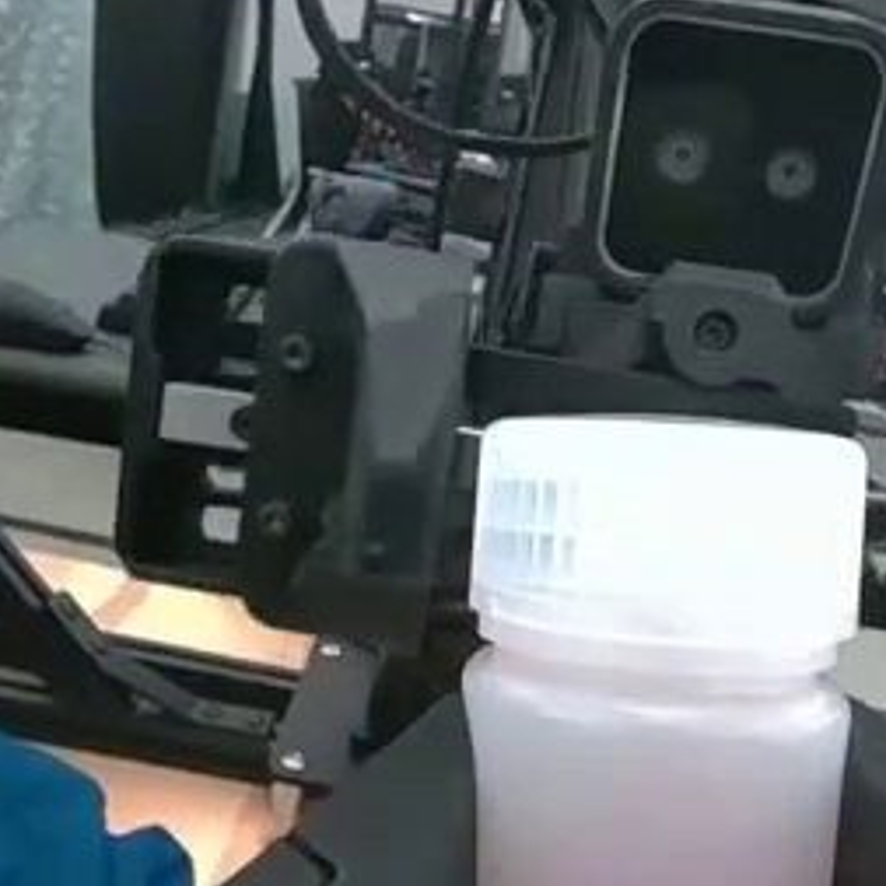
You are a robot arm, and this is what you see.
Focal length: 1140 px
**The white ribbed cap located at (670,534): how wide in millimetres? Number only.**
17

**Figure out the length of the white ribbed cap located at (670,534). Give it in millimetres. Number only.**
31

